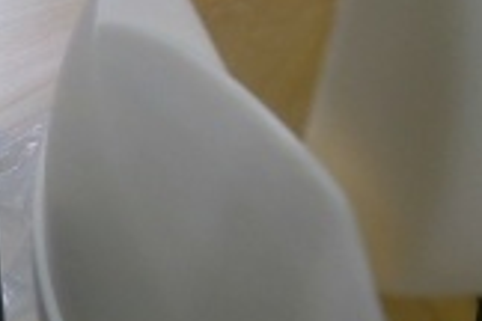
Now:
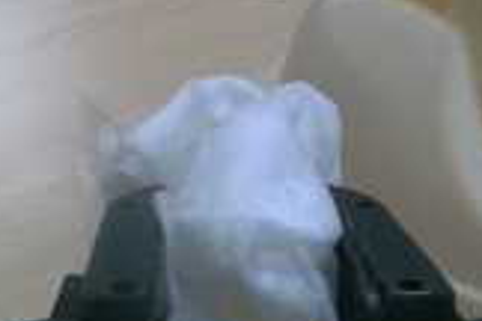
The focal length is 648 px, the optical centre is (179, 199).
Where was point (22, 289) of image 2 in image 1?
out of view
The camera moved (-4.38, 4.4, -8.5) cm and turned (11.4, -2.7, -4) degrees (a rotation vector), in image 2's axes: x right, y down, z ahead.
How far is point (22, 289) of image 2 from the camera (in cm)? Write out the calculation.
In image 1: out of view, so can't triangulate
Estimated depth ≈ 28.7 cm
